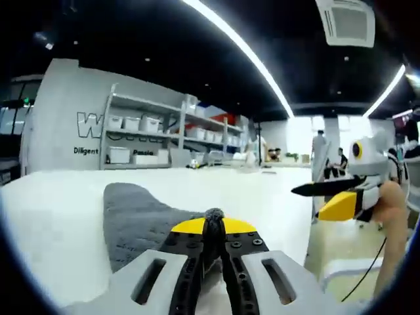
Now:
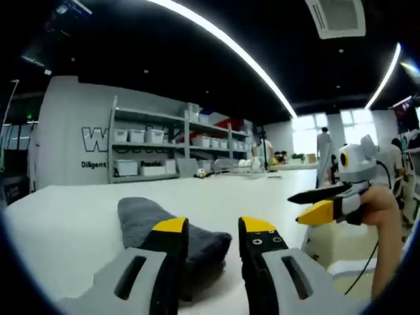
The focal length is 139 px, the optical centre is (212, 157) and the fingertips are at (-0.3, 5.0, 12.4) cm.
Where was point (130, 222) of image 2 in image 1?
[114, 207]
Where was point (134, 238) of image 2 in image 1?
[118, 225]
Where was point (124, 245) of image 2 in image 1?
[105, 232]
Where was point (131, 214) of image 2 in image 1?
[116, 200]
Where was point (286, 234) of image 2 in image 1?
[278, 233]
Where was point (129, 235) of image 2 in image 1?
[112, 221]
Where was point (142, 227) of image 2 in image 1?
[129, 214]
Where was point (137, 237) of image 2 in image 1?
[120, 225]
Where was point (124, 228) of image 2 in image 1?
[107, 213]
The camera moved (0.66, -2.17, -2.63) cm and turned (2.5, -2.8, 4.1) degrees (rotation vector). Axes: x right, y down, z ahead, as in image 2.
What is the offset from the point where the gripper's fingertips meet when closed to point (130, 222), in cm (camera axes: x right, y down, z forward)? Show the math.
Same point in image 1: (114, 207)
Lens distortion: too large to triangulate
Depth ~ 21.5 cm
Right of the camera ~ -16.0 cm
Down from the camera ~ 12.7 cm
From the fingertips = (right, down, depth) - fingertips = (-16.0, 12.7, 21.5) - (-0.3, 5.0, 12.4) = (-15.7, 7.7, 9.1) cm
If I closed now, would that point be between the fingertips? no
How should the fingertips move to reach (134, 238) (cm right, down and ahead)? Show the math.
Same point in image 1: (118, 225)
Lens distortion: too large to triangulate
Depth ~ 16.8 cm
Right of the camera ~ -12.4 cm
Down from the camera ~ 13.0 cm
From the fingertips = (right, down, depth) - fingertips = (-12.4, 13.0, 16.8) - (-0.3, 5.0, 12.4) = (-12.1, 8.0, 4.4) cm
If I closed now, would that point be between the fingertips? no
